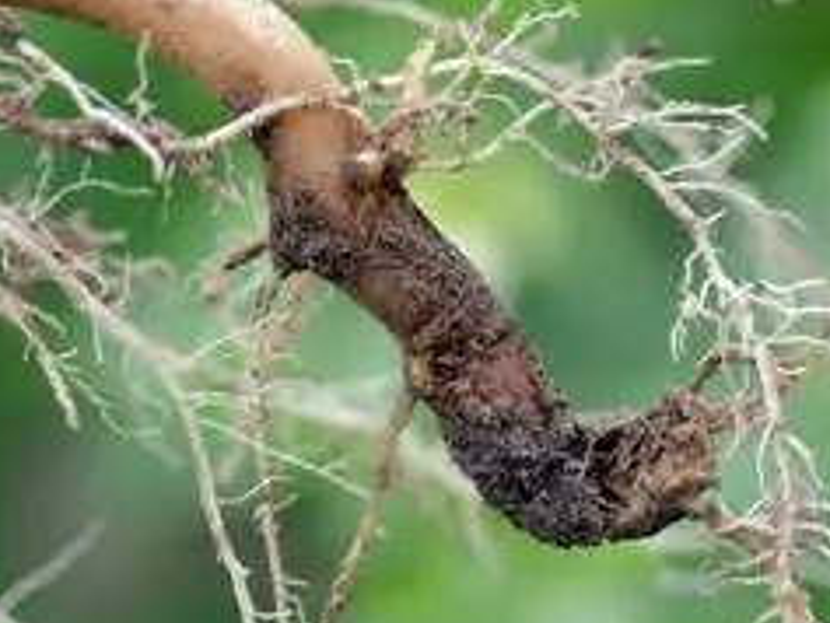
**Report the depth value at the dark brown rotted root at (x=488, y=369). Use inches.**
12.3

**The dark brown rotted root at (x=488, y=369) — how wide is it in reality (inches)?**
0.3

